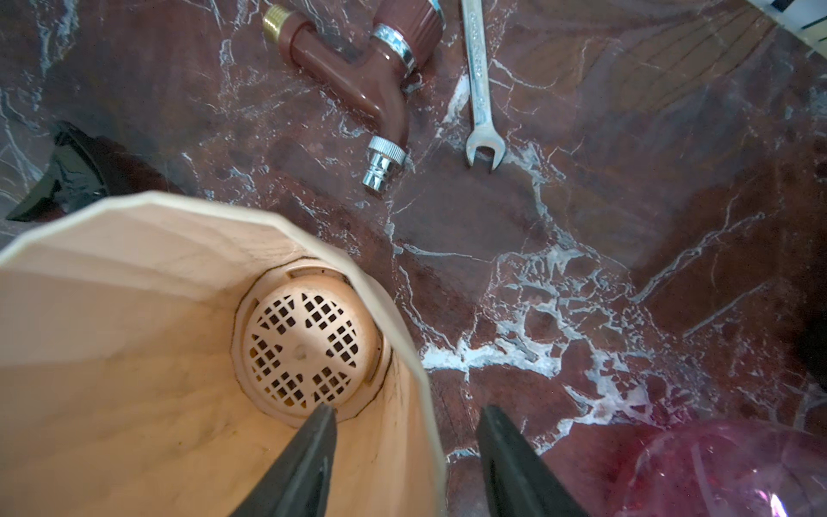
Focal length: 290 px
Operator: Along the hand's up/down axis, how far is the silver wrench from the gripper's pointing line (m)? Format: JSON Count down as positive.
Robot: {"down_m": -0.067}
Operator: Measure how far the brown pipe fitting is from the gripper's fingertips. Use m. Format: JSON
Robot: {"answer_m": 0.181}
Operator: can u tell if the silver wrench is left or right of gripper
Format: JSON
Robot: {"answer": "right"}
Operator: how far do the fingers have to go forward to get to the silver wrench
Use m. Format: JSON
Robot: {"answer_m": 0.138}
